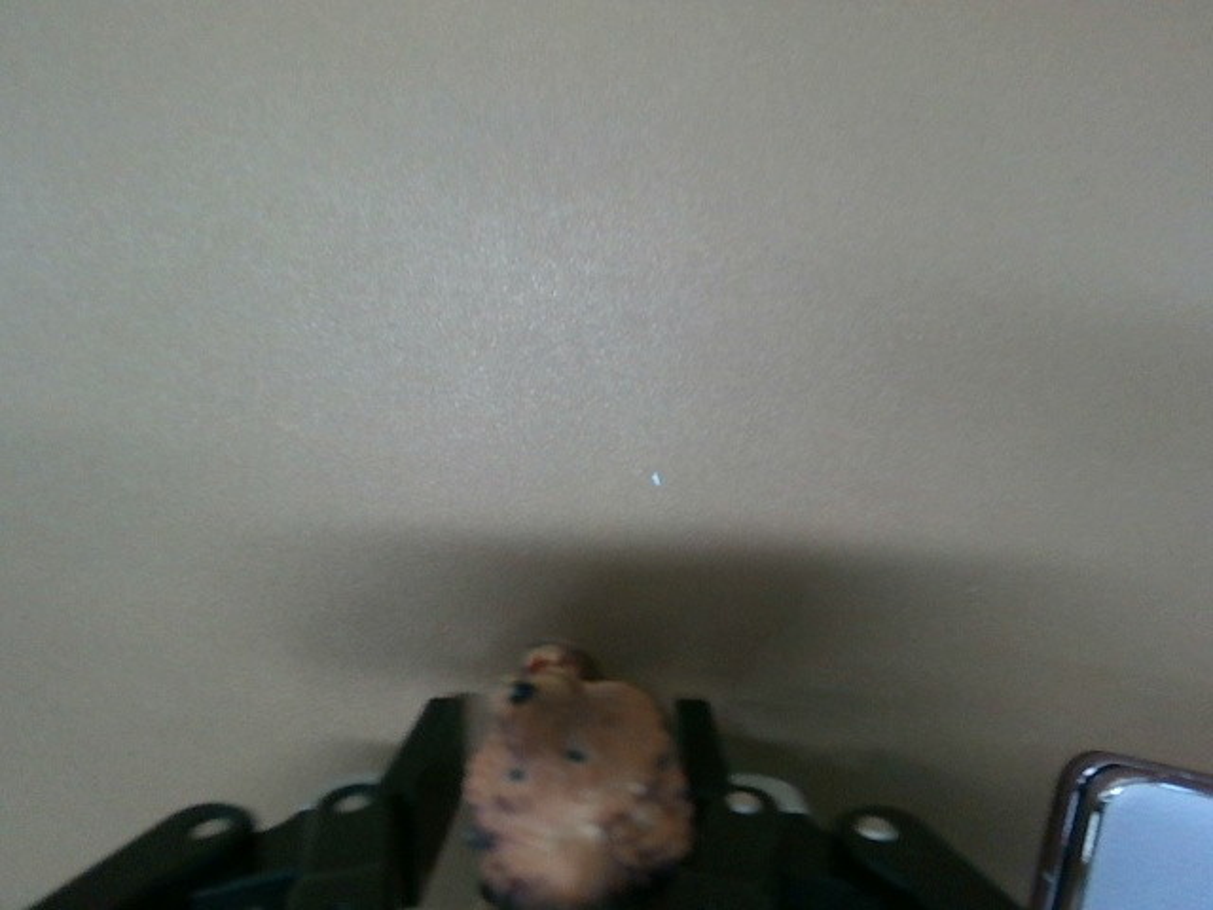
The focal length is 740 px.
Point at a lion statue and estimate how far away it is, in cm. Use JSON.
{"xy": [573, 785], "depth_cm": 9.8}
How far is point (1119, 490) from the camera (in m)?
0.164
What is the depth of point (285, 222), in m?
0.163
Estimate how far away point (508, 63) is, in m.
0.162
